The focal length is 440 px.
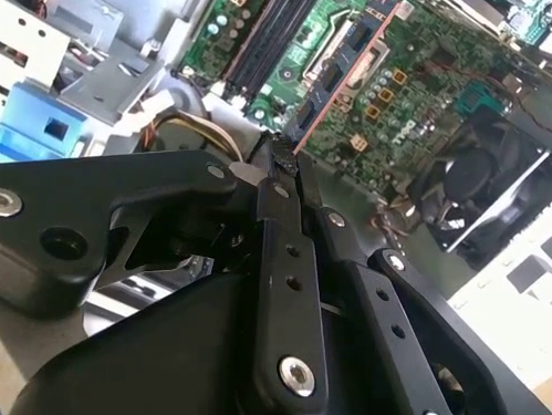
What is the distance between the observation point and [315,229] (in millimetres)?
119

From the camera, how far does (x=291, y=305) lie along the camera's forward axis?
0.08 m

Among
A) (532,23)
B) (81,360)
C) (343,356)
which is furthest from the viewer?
(532,23)

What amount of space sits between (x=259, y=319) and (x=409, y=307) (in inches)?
1.92

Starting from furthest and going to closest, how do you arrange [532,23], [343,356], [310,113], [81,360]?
[532,23] > [310,113] > [343,356] > [81,360]

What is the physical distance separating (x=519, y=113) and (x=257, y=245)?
0.32 metres

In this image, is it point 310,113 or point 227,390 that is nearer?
point 227,390

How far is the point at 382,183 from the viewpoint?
430 millimetres

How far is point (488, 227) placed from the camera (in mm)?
293

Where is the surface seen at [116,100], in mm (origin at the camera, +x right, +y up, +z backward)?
(-99, 67, -267)

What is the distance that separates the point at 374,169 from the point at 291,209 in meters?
0.32

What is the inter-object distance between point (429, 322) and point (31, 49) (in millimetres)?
225

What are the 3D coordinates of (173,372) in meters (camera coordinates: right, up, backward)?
(-0.015, -0.024, -0.064)

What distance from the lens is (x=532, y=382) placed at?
616 mm

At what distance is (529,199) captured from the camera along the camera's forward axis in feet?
0.93

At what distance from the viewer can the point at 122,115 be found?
0.841 ft

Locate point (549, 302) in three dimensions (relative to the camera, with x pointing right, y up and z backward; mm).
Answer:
(329, -114, -536)

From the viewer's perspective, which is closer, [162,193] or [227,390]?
[227,390]

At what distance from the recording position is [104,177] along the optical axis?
86mm

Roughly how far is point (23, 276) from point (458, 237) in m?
0.28

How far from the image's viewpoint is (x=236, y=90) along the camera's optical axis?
0.37 meters

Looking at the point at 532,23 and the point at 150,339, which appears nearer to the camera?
the point at 150,339
